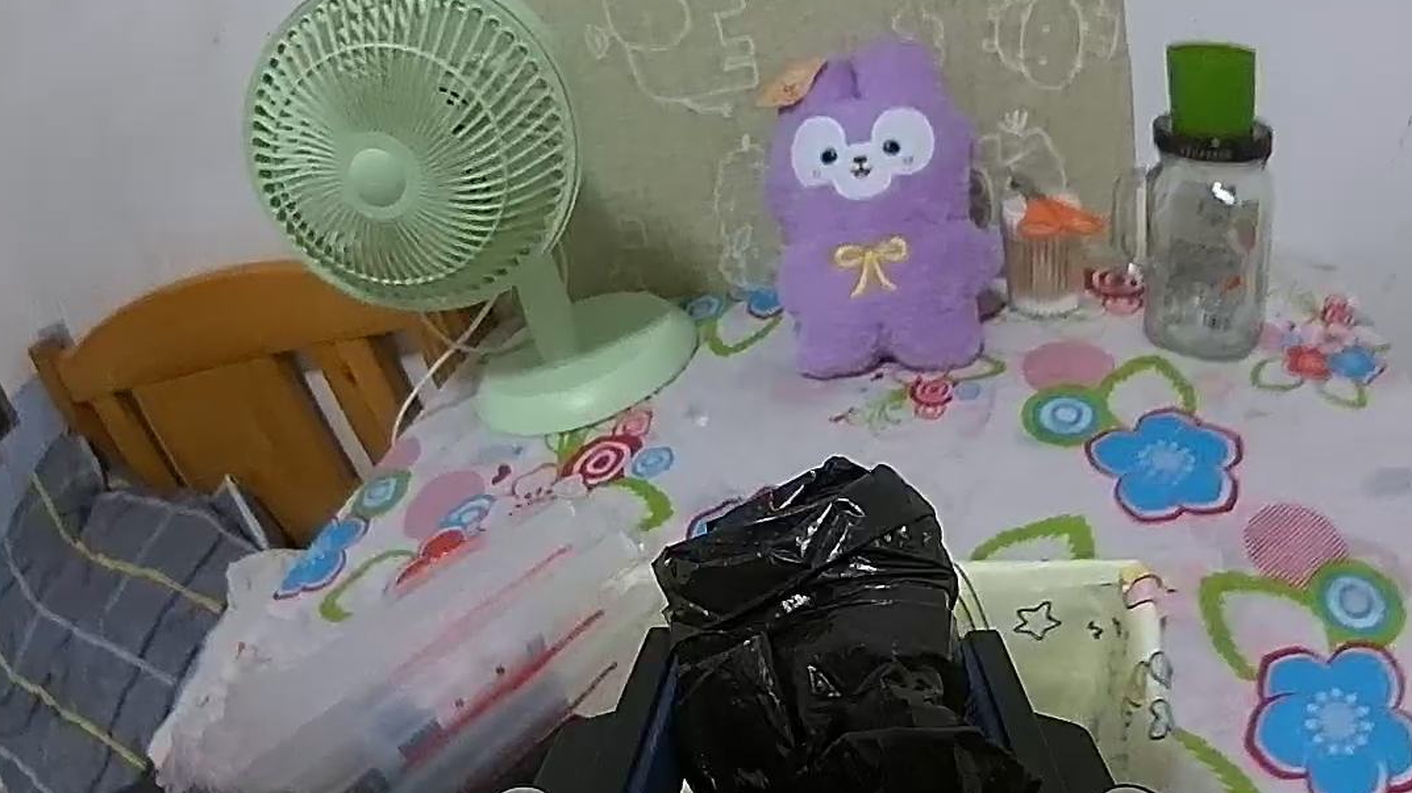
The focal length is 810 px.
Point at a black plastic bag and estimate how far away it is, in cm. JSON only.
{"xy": [845, 779], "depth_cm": 8.2}
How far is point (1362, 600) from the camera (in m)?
0.294
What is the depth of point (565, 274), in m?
0.663
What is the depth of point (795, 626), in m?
0.098
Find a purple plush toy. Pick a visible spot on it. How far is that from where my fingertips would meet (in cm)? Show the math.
Where the fingertips would meet: pixel (827, 672), depth ~ 12.9 cm
Purple plush toy: pixel (890, 268), depth ~ 47.1 cm
Forward = object depth - fingertip depth = 47.1 - 12.9 = 34.2 cm
Right of the fingertips ~ 4.0 cm
Down from the fingertips ~ -14.3 cm
Distance = sqrt(forward**2 + right**2 + down**2) = sqrt(34.2**2 + 4.0**2 + (-14.3)**2) = 37.3 cm
